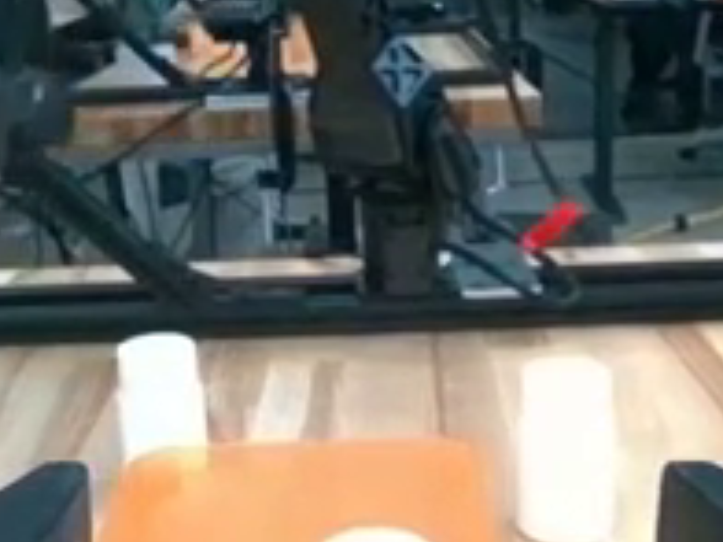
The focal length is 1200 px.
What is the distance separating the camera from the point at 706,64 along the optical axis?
3732 millimetres

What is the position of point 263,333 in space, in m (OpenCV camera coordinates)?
(-0.065, 0.042, 0.783)

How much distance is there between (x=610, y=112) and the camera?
3748 mm

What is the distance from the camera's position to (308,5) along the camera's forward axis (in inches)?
26.83

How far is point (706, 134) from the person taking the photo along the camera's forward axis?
3.85 metres

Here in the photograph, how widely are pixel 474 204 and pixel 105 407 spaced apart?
0.873 ft

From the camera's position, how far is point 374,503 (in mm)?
446

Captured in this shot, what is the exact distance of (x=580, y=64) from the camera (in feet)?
12.64

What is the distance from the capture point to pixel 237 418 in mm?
647

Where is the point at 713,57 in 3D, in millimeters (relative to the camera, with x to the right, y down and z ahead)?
(1056, -640, 3722)

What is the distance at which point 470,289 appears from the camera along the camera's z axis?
31.01 inches

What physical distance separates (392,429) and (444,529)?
0.18 m

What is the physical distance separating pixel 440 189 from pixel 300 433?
20.8 centimetres

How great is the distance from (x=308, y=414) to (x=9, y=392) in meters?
0.19

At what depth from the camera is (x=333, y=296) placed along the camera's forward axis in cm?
79.5

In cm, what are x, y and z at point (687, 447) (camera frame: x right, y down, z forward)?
(15.7, 8.7, 58.9)

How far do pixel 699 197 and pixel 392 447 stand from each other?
11.184ft
